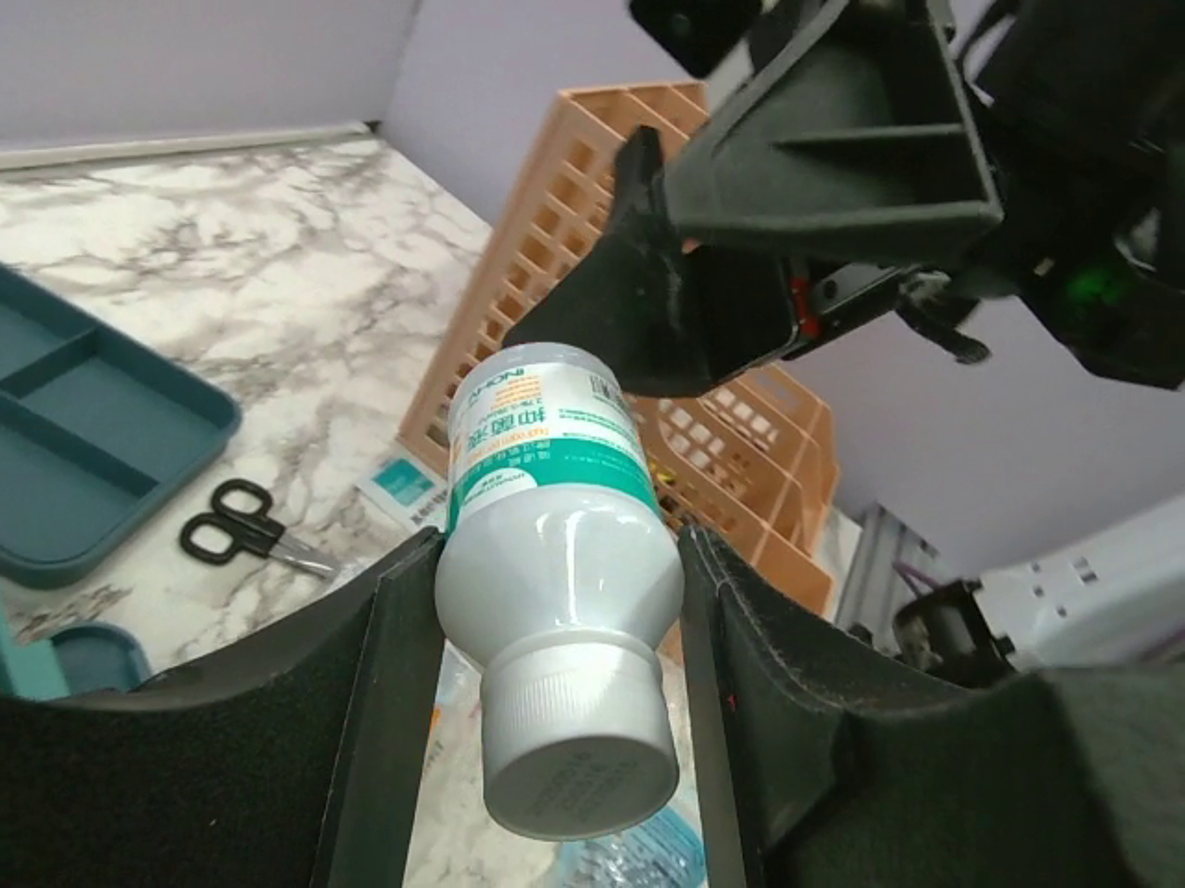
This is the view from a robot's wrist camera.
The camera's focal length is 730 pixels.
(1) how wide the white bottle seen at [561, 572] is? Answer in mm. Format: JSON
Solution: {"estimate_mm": 42}
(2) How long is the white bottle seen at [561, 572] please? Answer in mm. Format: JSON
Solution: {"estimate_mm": 97}
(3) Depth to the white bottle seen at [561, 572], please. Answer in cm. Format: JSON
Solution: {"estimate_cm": 11.4}
